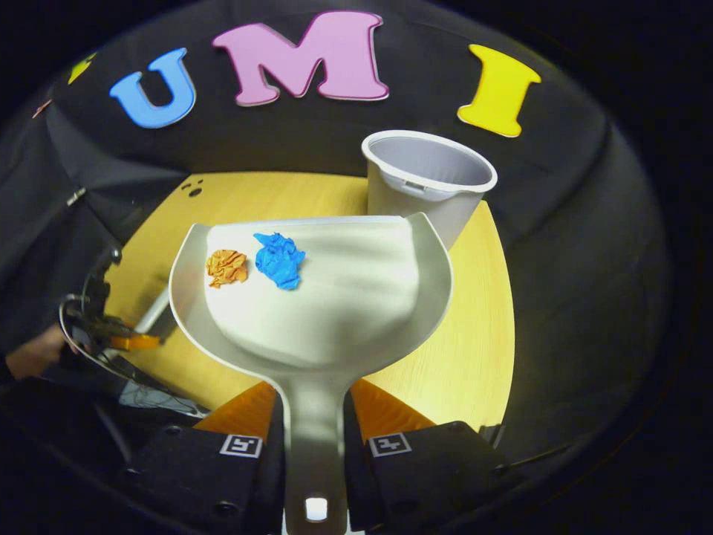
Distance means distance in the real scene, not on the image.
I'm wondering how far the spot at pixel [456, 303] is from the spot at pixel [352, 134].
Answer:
About 18.9 inches.
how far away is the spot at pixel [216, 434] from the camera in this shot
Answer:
The camera is 2.1 inches from the spot at pixel [216, 434].
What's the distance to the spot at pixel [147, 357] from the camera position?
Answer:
It's about 11.7 inches away.
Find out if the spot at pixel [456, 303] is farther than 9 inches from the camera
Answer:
Yep.
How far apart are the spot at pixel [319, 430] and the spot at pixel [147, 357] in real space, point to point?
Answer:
Approximately 18.1 inches.
